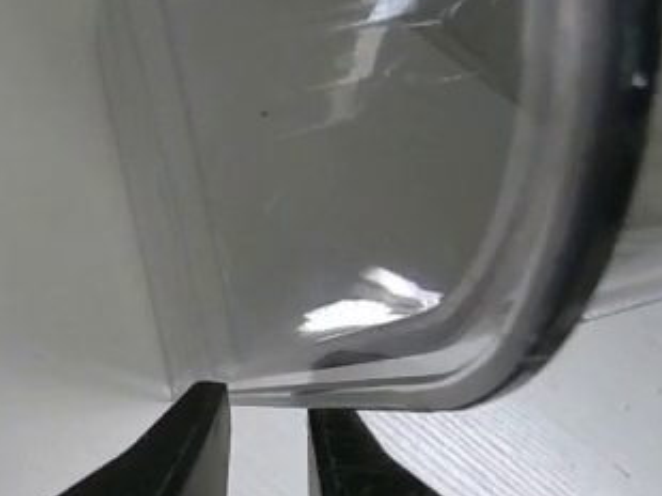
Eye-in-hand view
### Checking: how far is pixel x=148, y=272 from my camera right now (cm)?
35.0 cm

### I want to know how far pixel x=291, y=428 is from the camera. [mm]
354 mm

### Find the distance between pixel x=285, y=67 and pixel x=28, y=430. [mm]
194 mm

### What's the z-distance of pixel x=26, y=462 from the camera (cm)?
32.3 cm

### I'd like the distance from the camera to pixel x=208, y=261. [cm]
36.0 cm

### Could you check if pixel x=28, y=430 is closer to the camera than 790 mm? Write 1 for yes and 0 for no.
1

